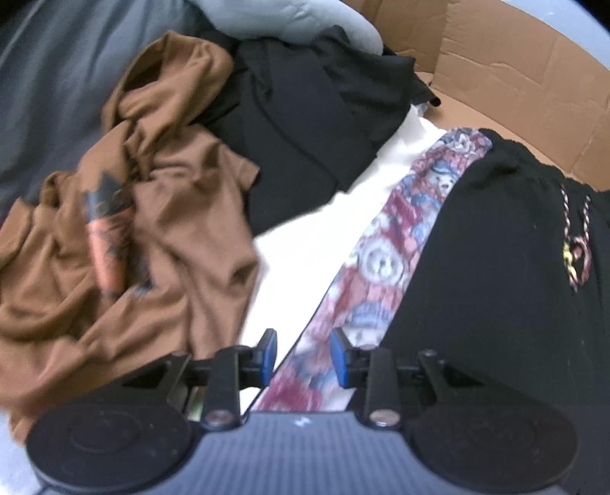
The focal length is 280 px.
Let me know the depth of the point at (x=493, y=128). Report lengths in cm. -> The point at (x=493, y=128) sits about 32.9 centimetres away.
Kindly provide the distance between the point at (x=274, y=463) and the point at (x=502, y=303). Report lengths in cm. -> I get 22.6 centimetres.
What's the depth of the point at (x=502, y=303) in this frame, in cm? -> 19.2 centimetres.
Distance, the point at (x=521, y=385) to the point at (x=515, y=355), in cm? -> 2.6 centimetres
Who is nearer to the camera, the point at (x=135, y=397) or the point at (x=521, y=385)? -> The point at (x=135, y=397) is nearer.
